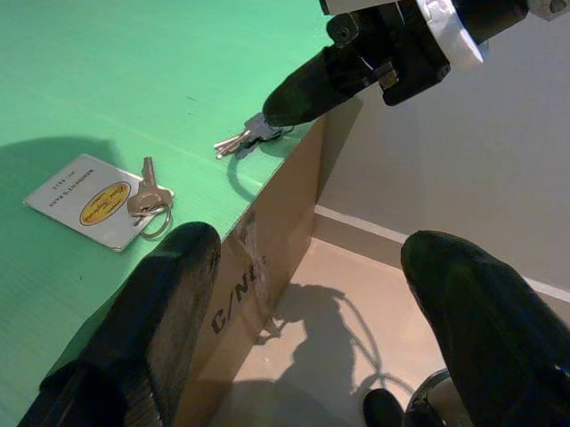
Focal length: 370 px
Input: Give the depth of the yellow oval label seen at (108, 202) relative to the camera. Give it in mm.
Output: Somewhere near 224 mm.
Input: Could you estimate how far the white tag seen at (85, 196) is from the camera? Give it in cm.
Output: Depth: 22.6 cm.
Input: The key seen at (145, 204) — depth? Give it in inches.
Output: That's 8.8 in.
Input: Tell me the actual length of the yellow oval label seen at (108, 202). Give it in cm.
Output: Best guess, 3.6 cm.
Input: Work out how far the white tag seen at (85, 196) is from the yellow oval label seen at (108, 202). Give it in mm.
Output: About 16 mm.
